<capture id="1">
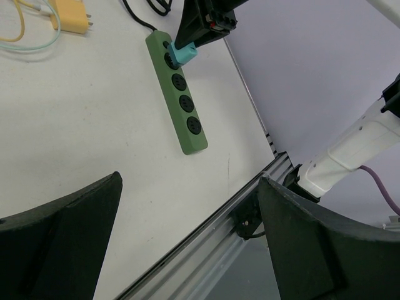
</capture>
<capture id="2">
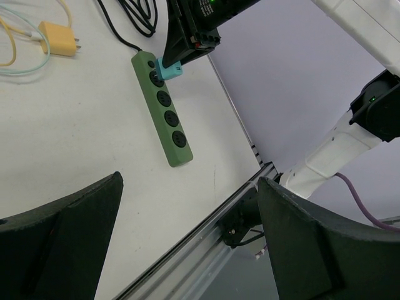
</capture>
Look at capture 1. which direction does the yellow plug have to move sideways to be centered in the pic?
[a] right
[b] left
[a]
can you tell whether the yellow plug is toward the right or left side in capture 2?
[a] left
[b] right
[a]
